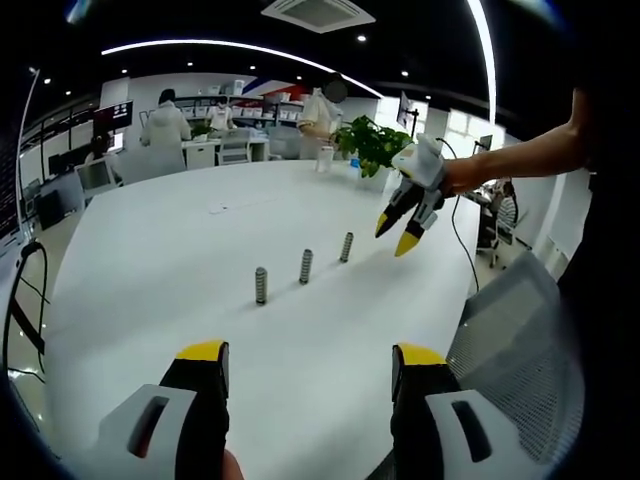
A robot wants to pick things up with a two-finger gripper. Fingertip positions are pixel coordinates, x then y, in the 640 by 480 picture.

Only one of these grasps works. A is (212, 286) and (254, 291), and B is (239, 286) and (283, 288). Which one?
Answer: B

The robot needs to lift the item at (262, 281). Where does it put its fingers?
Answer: [[246, 288], [276, 287]]

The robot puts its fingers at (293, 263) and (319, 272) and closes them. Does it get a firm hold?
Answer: Yes

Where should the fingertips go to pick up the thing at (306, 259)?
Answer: [[294, 271], [317, 264]]

